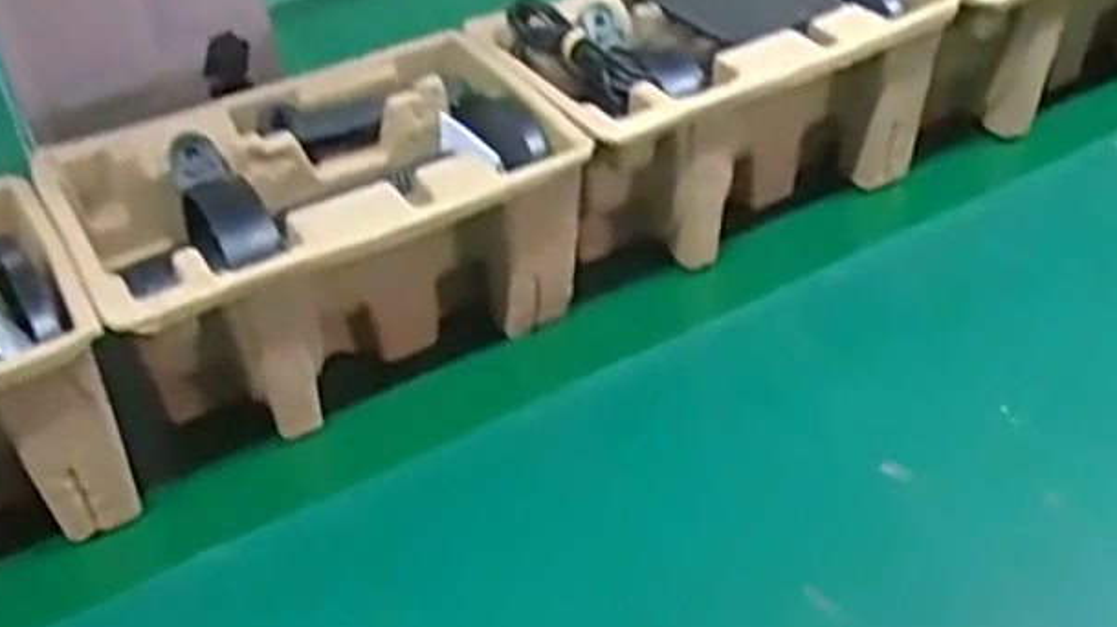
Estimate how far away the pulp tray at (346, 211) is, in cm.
56.7
